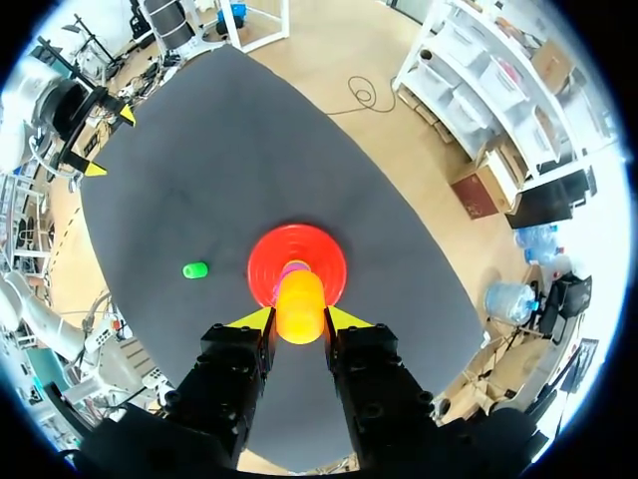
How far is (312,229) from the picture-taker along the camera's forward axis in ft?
1.190

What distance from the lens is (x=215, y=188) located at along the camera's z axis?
0.386m

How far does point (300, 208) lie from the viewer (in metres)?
0.383

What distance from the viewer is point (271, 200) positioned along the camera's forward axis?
1.261ft

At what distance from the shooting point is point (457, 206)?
1.162m

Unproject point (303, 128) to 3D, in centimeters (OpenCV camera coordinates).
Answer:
(-0.8, -21.6, 39.7)

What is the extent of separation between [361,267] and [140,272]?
483 mm

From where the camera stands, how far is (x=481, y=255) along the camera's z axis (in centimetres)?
113.3

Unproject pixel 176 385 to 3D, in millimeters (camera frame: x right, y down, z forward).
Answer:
(-323, 378, 342)

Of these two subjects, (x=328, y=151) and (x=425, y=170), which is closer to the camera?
(x=328, y=151)

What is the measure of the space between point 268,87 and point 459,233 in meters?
1.372

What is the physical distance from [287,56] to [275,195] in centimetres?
160.0

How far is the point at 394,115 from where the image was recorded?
3.984ft

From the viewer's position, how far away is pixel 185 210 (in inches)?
15.00

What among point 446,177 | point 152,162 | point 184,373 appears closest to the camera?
point 184,373

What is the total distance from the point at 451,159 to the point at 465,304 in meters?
1.261

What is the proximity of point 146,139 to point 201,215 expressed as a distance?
0.305 m

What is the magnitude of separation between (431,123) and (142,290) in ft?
5.869

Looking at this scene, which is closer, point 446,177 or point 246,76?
point 246,76

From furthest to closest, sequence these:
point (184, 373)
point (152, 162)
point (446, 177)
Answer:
1. point (446, 177)
2. point (152, 162)
3. point (184, 373)

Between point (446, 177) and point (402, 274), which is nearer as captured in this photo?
point (402, 274)

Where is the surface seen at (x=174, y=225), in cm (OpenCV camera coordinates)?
(-27.6, -1.7, 37.8)

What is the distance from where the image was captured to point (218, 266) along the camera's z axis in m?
0.372
